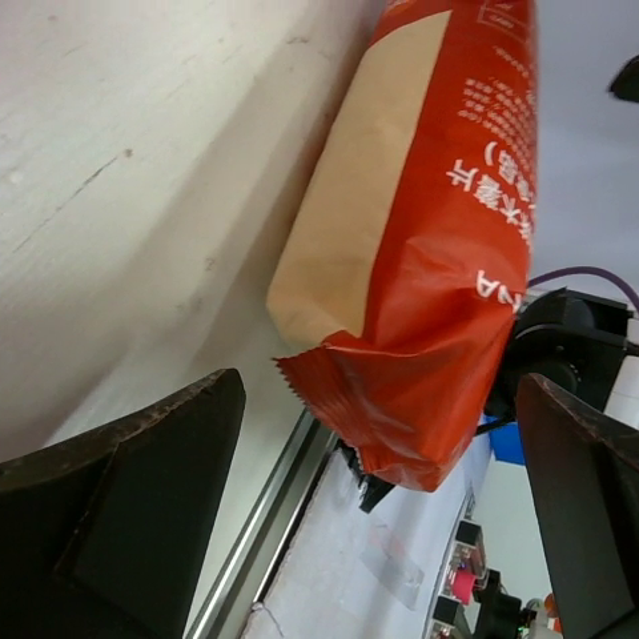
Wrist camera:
the bag @ 398,286 forward offset from the jaw tips along the gripper's pointing direction: 31 mm.
hand lateral shift for the bag @ 398,286: Right: 6 mm.
